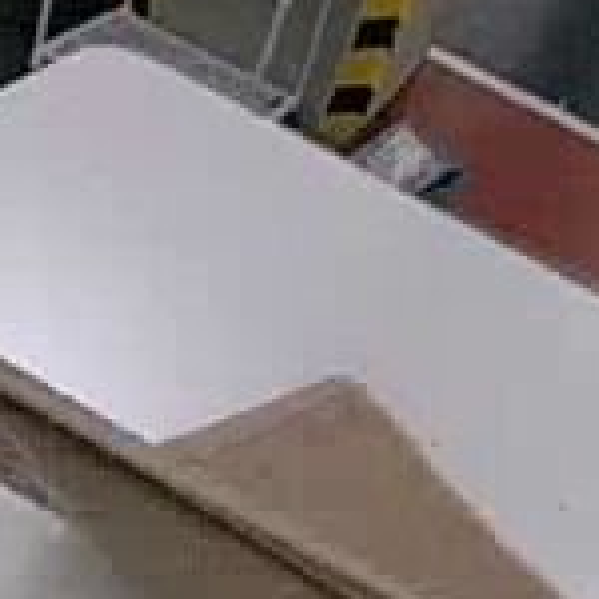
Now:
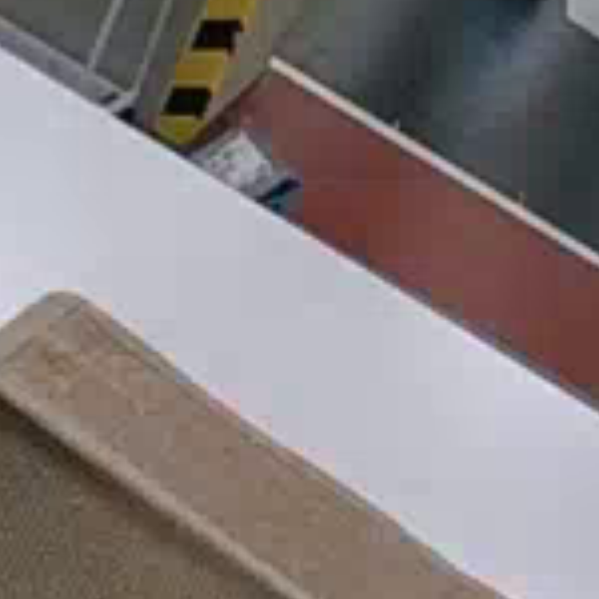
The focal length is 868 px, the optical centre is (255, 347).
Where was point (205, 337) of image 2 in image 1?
[394, 329]
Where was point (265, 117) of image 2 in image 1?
[426, 108]
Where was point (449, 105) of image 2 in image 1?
out of view
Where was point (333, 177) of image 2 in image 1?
[499, 165]
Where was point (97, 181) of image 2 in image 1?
[294, 198]
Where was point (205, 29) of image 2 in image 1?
[365, 29]
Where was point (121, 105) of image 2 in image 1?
[285, 109]
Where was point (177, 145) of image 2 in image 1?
[340, 144]
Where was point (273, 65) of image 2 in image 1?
[432, 54]
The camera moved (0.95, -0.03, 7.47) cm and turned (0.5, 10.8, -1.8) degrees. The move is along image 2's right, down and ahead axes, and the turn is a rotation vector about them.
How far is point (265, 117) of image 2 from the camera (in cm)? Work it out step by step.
In image 1: (426, 108)
Lens distortion: small
With the camera's turn undone = (426, 108) rotated by (-0.5, -10.8, 1.8) degrees = (267, 124)
Disparity in y = 124 - 117 = 7 px, too small to triangulate
Depth by eye: about 263.8 cm
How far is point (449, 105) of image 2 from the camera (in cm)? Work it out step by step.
In image 1: out of view, so can't triangulate
Depth by eye: about 348.3 cm
